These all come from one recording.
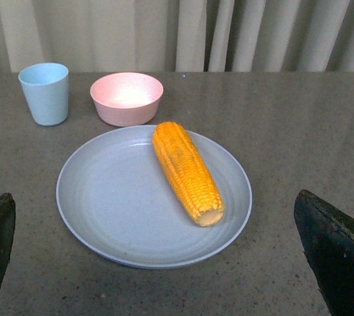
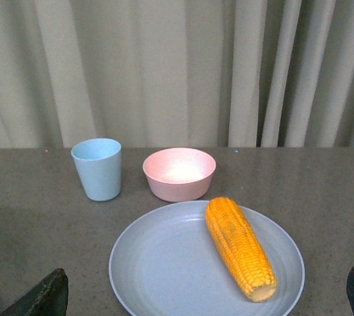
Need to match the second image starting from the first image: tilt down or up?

Up.

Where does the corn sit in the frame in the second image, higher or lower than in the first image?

Lower.

